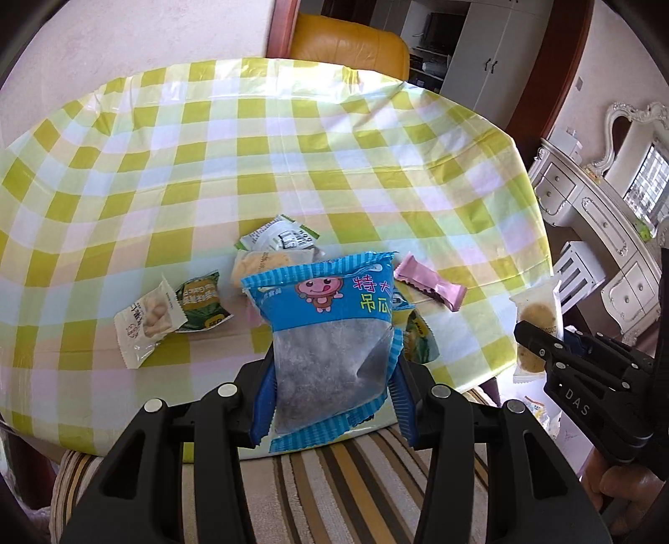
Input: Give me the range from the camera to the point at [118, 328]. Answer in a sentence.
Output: The depth of the point at [118, 328] is 6.9 inches.
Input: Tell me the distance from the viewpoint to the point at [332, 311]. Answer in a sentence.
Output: The point at [332, 311] lies at roughly 4.1 inches from the camera.
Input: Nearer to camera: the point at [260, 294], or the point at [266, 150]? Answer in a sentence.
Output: For the point at [260, 294] versus the point at [266, 150], closer to the camera is the point at [260, 294].
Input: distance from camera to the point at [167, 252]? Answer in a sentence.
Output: The depth of the point at [167, 252] is 9.4 inches.
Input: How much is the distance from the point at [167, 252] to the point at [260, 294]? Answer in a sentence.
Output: The direct distance between the point at [167, 252] and the point at [260, 294] works out to 8.1 inches.
